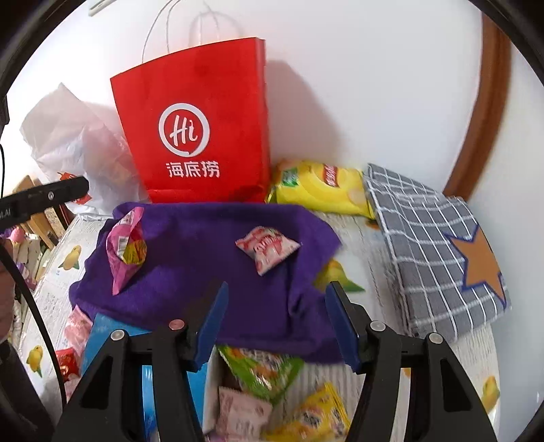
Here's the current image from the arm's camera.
Guess how far pixel (213, 267) is from the lens. Answer in a sentence. Answer: As far as I can tell, pixel (213, 267) is 273 millimetres from the camera.
Distance of pixel (145, 324) from camera < 300 millimetres? Answer: Yes.
Give the 3D distance separating pixel (198, 107) and the grey checked cloth at (438, 245). Answer in a sentence. Answer: distance from pixel (198, 107) to the grey checked cloth at (438, 245) is roughly 421 millimetres
The grey checked cloth at (438, 245): less than 180 millimetres from camera? Answer: No.
depth of the yellow chip bag at (319, 190)
Answer in a sentence. Answer: From the lens, the yellow chip bag at (319, 190) is about 336 millimetres away.
Out of pixel (256, 379) and pixel (128, 300), which one is the farther away? Answer in a sentence. Answer: Out of pixel (256, 379) and pixel (128, 300), the one further from the camera is pixel (128, 300).
Let me know the depth of pixel (369, 351). Tell me briefly. Answer: Pixel (369, 351) is at a depth of 63 millimetres.
In terms of distance to the camera, which is greater: pixel (169, 152) or pixel (198, 107)? Answer in a sentence. Answer: Checking pixel (169, 152) against pixel (198, 107), the farther from the camera turns out to be pixel (169, 152).
